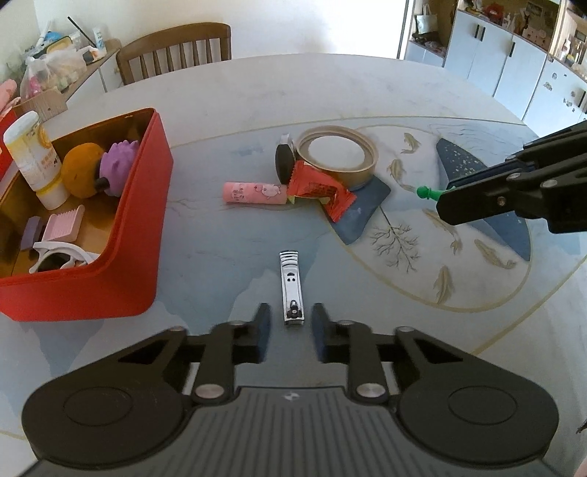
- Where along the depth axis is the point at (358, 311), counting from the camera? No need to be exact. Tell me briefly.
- The depth is 0.17 m.
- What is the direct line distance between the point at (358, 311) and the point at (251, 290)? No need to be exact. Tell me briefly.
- It's about 0.07 m.
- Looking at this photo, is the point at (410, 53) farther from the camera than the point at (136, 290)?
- yes
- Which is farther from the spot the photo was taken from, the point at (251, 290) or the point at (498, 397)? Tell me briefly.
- The point at (251, 290), by depth.
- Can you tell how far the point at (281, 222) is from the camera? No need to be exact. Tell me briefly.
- That's 0.22 m.
